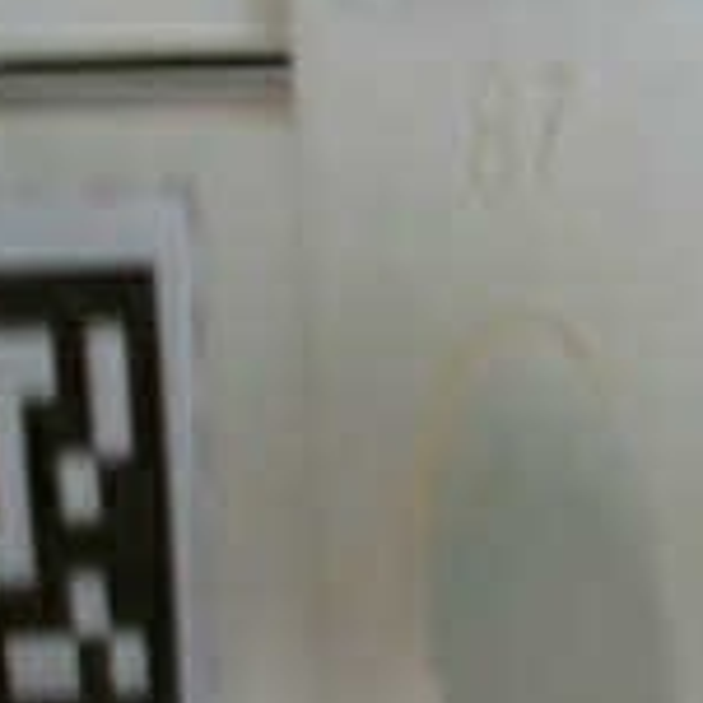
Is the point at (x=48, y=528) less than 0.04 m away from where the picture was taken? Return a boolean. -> false
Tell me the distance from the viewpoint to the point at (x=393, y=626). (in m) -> 0.05 m
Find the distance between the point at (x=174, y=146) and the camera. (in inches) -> 2 in
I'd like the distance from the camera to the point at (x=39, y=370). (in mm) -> 53 mm
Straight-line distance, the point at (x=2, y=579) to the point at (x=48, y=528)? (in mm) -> 4 mm
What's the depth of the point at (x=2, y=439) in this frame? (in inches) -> 2 in
